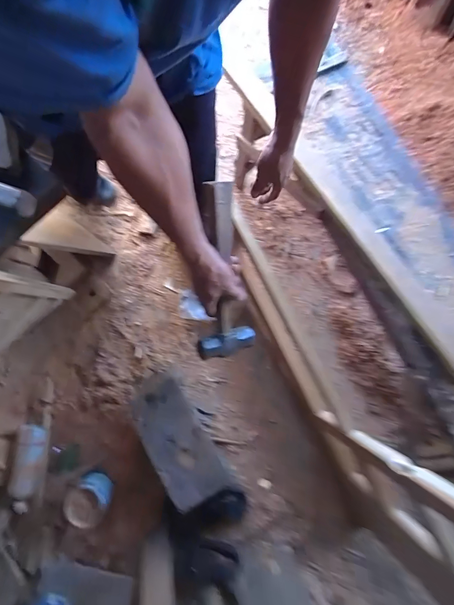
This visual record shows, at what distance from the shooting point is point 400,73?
1.361 metres

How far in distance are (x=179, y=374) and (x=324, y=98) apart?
96.2 cm

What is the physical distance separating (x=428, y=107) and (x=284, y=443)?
1377mm

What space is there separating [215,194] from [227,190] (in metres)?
0.025

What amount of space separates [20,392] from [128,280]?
1.706 ft

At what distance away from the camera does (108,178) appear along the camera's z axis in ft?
3.921

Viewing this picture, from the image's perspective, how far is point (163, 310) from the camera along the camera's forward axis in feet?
3.944

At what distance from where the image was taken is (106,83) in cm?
21.6

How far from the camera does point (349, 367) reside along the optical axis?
1206 millimetres

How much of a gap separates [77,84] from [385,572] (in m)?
1.506

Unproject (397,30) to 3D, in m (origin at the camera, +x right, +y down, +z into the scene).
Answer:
(0.743, -1.194, 1.411)

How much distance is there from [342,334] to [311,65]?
96.5cm

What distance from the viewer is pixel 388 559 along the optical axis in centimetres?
114.8

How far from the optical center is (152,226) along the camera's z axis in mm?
1210

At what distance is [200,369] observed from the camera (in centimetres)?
121.0

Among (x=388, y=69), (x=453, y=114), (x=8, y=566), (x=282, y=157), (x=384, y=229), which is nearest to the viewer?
(x=282, y=157)

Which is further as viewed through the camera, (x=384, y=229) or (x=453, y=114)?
(x=453, y=114)

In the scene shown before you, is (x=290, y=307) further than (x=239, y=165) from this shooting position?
Yes

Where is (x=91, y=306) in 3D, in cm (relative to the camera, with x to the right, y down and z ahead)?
(-44.5, 1.3, 105.2)

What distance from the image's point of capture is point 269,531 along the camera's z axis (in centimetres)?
111.5

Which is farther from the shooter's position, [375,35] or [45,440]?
[375,35]

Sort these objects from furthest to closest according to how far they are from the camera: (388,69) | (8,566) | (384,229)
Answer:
(388,69)
(8,566)
(384,229)

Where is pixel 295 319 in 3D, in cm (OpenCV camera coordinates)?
(25.7, 6.1, 128.5)
